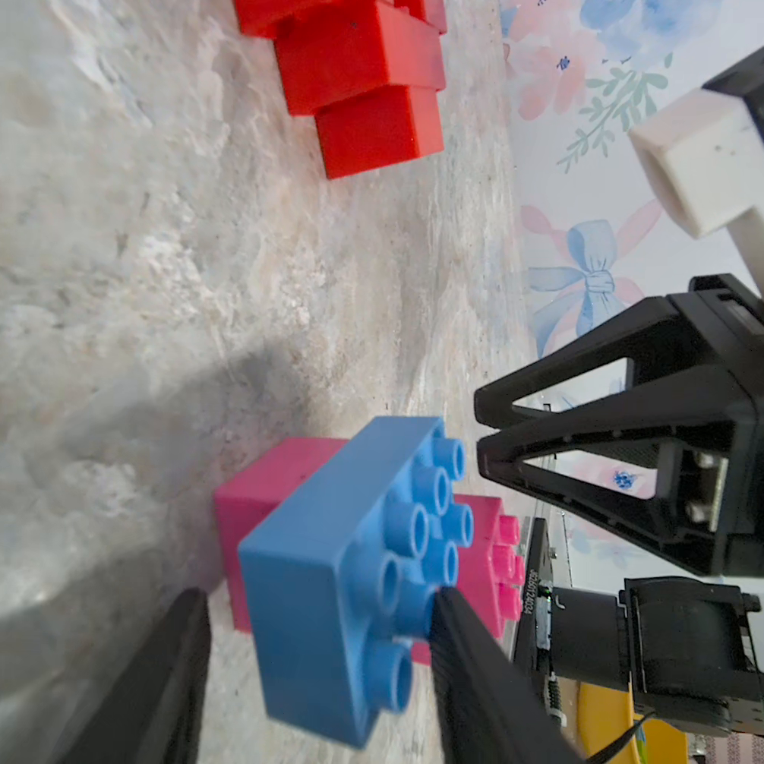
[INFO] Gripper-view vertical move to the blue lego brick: Up
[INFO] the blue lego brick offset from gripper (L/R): Right: 0.4 cm
